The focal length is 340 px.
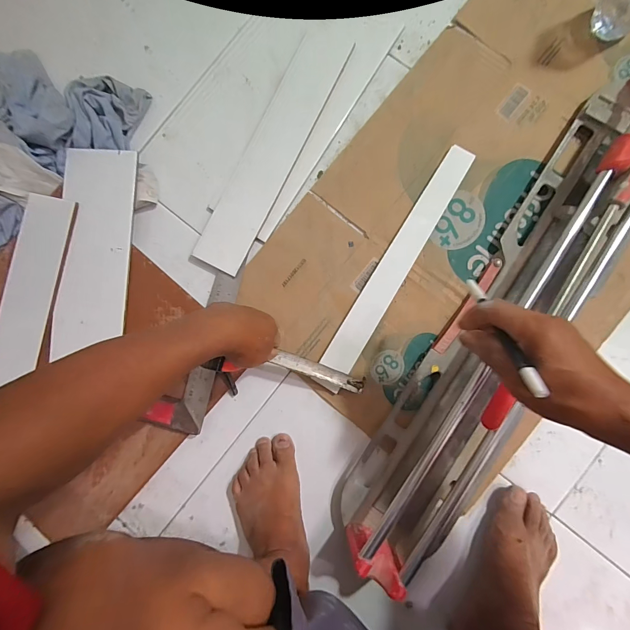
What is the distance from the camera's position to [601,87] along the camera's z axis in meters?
0.50

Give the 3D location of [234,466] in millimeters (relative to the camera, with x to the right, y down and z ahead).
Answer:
(-116, 219, 491)

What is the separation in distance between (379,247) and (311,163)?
16.8 centimetres

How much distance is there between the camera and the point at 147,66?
1.763 ft

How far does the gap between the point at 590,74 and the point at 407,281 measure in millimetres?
418

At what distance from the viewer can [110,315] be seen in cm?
48.3

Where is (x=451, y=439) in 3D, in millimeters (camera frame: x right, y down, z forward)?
(184, 168, 461)

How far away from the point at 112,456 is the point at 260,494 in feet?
0.74

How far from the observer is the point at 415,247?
0.49 metres

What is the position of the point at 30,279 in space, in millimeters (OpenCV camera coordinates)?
(-411, -51, 481)

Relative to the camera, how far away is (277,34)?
52.9 cm

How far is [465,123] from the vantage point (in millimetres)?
508

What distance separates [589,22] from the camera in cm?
51.8

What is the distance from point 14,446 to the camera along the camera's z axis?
7.44 inches

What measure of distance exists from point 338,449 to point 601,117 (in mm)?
594

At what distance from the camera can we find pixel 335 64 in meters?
0.52

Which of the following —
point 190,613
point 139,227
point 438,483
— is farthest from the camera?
point 139,227

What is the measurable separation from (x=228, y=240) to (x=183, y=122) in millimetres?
212

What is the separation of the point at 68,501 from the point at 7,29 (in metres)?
0.79

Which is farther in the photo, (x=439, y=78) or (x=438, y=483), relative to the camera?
(x=439, y=78)

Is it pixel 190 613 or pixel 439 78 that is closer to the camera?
pixel 190 613

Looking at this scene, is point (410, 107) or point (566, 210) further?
point (410, 107)

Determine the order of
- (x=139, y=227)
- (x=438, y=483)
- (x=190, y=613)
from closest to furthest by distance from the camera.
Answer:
1. (x=190, y=613)
2. (x=438, y=483)
3. (x=139, y=227)
